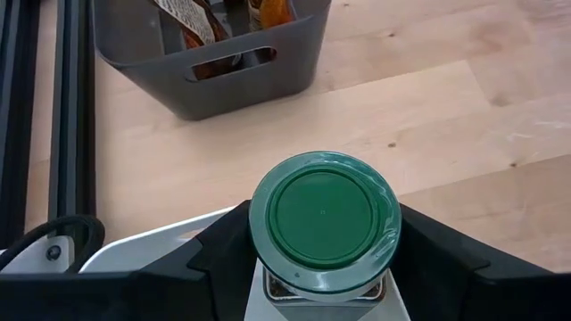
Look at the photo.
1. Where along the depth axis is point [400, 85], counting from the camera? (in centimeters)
22.9 centimeters
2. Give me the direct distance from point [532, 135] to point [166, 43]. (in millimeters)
302 millimeters
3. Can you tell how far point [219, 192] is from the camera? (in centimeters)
21.0 centimeters
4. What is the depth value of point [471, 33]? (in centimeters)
24.0 centimeters
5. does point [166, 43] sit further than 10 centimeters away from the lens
yep
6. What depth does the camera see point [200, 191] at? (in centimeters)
21.2 centimeters
